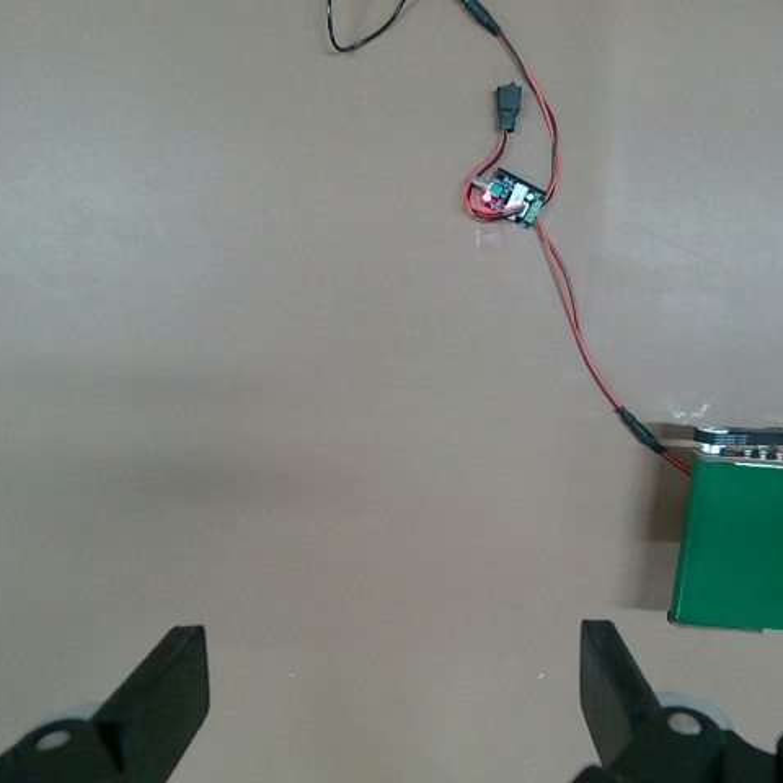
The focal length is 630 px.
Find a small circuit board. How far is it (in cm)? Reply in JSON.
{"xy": [506, 191], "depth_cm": 55.5}
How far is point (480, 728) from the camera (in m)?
0.645
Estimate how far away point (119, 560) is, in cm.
60.7
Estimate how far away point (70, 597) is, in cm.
61.2
